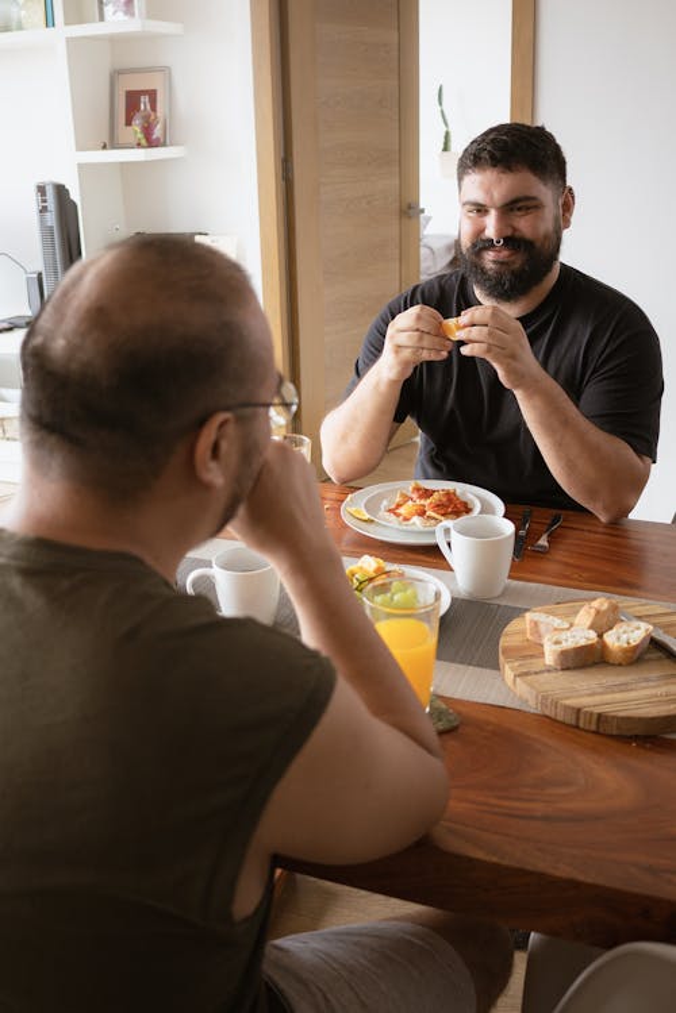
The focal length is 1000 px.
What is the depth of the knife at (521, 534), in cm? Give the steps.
Edge pixels: (526, 509), (517, 560)
True size across the line of sight ≈ 8.6 cm
Apparent size = √((526 − 517)² + (560 − 509)²) = 52 px
Depth = focal length × true size / apparent size = 1000 × 8.6 / 52 = 165.4 cm
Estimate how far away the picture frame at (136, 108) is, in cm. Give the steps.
Edge pixels: (140, 68), (140, 148)
True size across the line of sight ≈ 32.1 cm
Apparent size = 148 − 68 = 80 px
Depth = focal length × true size / apparent size = 1000 × 32.1 / 80 = 401.2 cm
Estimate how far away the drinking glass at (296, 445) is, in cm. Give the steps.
Edge pixels: (273, 435), (310, 459)
True size across the line of sight ≈ 7.3 cm
Apparent size = √((310 − 273)² + (459 − 435)²) = 44 px
Depth = focal length × true size / apparent size = 1000 × 7.3 / 44 = 165.9 cm
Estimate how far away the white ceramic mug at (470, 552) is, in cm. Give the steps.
Edge pixels: (476, 515), (476, 599)
True size across the line of sight ≈ 12.2 cm
Apparent size = 599 − 515 = 84 px
Depth = focal length × true size / apparent size = 1000 × 12.2 / 84 = 145.2 cm
